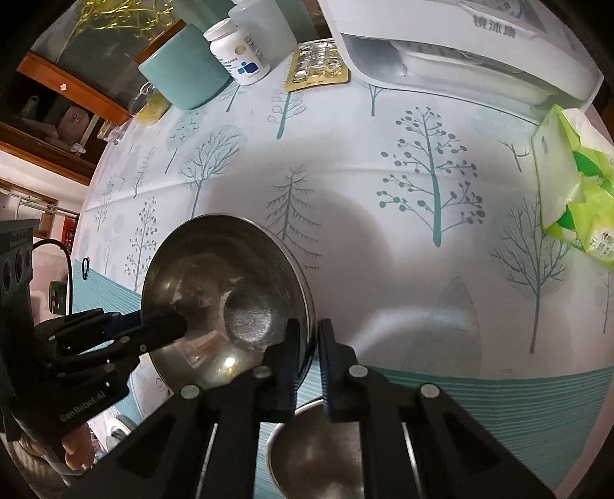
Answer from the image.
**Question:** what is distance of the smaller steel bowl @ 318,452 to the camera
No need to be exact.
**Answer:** About 11 cm

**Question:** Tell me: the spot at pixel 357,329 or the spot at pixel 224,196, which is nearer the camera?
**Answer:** The spot at pixel 357,329

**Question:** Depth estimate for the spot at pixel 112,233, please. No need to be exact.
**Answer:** About 29 cm

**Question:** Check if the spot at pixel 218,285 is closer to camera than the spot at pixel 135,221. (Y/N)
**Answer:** Y

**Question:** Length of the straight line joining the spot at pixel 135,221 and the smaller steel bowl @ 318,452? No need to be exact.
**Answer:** About 34 cm

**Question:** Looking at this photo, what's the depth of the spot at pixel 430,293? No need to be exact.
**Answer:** About 14 cm

